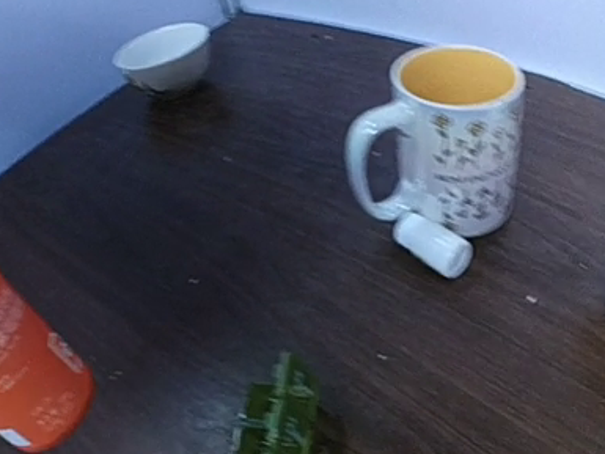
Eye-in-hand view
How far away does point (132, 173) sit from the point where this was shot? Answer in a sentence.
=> The camera sees point (132, 173) at a depth of 53.3 centimetres.
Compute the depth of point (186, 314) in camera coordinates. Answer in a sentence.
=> Relative to the camera, point (186, 314) sits at a depth of 38.6 centimetres.
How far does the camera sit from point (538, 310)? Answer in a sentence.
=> In camera coordinates, point (538, 310) has a depth of 33.7 centimetres.
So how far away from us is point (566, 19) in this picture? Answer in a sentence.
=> Point (566, 19) is at a depth of 50.3 centimetres.
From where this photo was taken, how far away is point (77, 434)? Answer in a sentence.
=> The distance between the lens and point (77, 434) is 32.4 centimetres.
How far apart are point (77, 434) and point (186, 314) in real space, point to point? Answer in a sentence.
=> As the crow flies, point (77, 434) to point (186, 314) is 11.9 centimetres.
